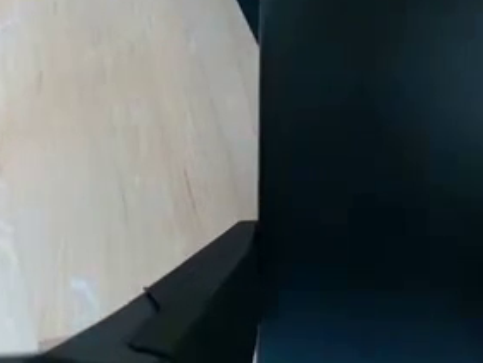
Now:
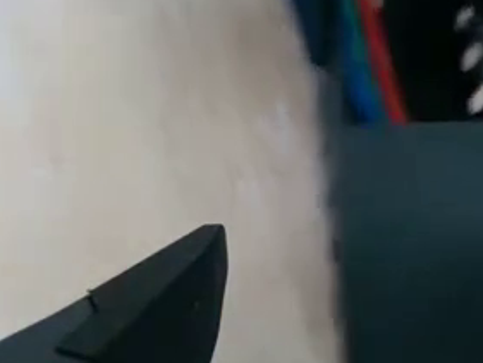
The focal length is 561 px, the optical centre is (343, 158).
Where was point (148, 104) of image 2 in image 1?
out of view
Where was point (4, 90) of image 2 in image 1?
out of view
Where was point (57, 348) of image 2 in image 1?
on the gripper
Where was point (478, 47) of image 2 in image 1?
moved
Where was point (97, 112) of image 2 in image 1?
out of view
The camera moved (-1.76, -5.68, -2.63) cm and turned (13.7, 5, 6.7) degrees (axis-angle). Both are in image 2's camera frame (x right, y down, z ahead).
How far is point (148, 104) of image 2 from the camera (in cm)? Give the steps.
Same point in image 1: out of view, so can't triangulate
Depth ≈ 18.2 cm
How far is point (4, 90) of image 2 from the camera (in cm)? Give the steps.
Same point in image 1: out of view, so can't triangulate
Depth ≈ 17.9 cm
